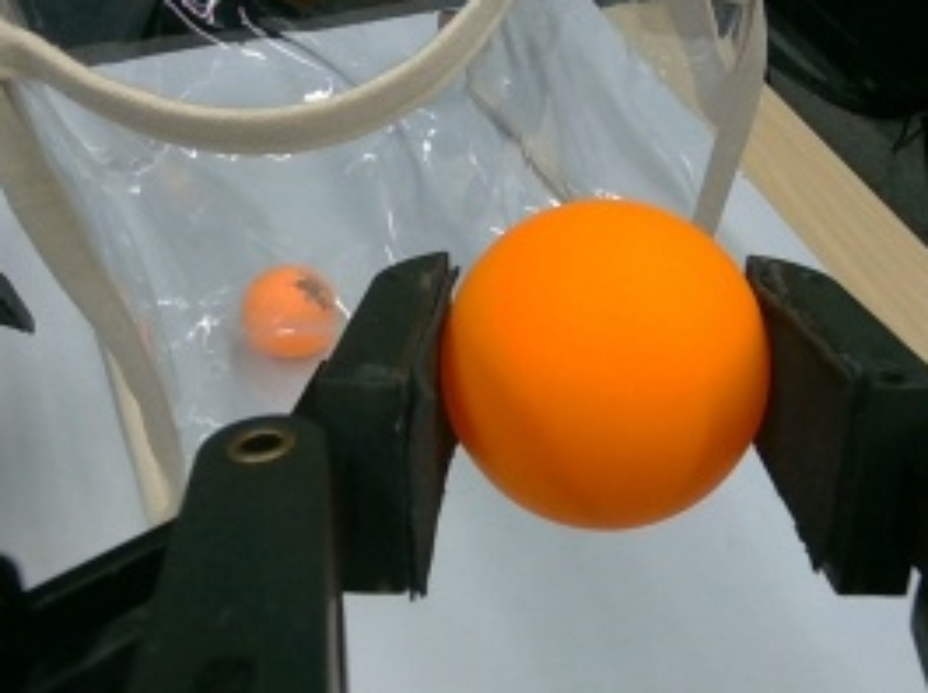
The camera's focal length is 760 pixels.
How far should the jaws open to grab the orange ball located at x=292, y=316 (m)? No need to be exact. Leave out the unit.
0.04
